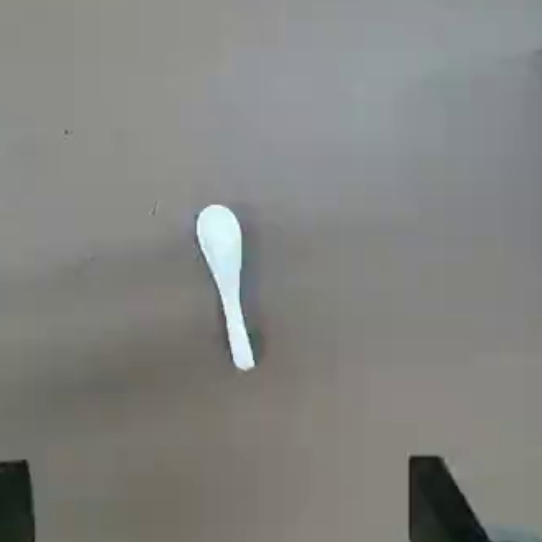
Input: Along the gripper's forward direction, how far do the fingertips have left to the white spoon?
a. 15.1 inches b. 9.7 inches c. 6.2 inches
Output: a
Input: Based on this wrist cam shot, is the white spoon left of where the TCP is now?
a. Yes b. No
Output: a
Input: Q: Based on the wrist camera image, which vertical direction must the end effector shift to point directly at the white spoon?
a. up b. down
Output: a
